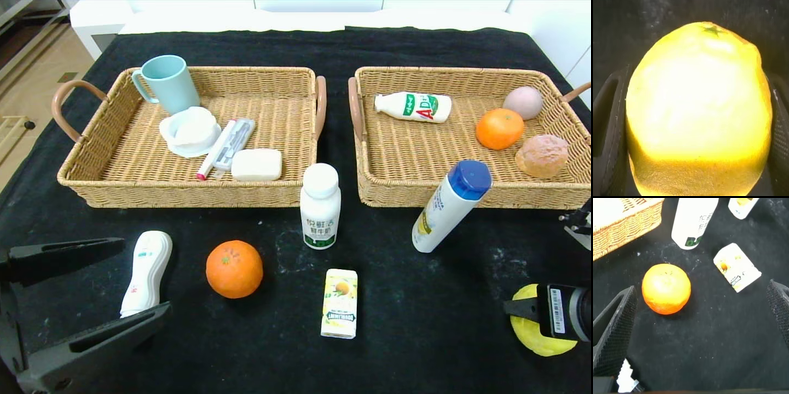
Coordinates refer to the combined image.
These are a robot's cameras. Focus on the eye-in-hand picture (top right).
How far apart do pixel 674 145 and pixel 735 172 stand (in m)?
0.027

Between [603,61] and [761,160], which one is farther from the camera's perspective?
[603,61]

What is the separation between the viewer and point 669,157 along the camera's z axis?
9.8 centimetres

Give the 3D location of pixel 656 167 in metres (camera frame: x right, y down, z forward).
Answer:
(-0.014, 0.027, 0.102)

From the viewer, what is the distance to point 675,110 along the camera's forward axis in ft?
0.307

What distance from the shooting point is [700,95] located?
9.3cm

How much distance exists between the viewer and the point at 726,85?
9.5 centimetres

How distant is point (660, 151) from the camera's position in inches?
3.84

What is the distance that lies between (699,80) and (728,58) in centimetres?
1.4

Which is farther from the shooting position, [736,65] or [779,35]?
[779,35]

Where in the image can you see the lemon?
(698,115)

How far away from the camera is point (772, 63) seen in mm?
140

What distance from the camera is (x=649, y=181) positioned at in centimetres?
10.8

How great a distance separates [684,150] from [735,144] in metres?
0.020

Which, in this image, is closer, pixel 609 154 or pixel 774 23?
pixel 609 154

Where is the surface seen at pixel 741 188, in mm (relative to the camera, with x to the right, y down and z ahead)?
(21, 38, 110)

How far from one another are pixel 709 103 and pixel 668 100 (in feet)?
0.049

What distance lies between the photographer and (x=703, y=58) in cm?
9.6
